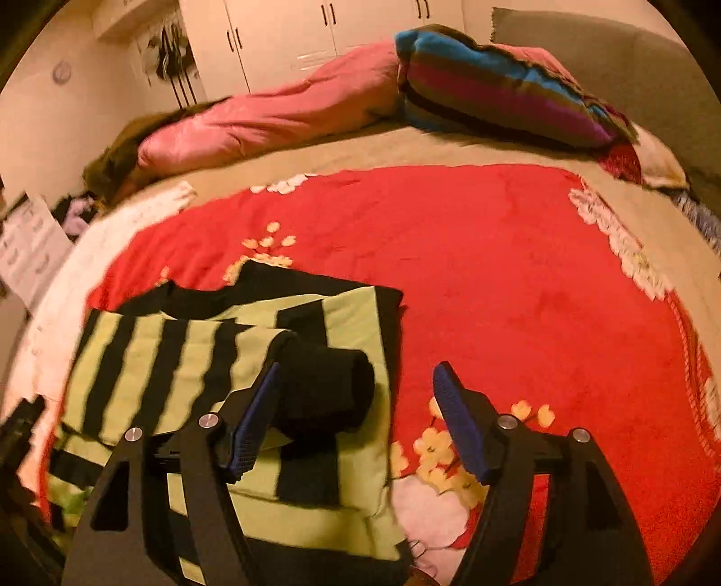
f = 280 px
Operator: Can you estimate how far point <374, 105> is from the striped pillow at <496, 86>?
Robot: 30.8 cm
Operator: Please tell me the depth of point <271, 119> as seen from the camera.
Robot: 55.4 cm
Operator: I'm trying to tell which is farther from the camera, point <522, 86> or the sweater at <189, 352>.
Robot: Point <522, 86>
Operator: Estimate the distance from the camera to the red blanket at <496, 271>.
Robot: 24.4 cm
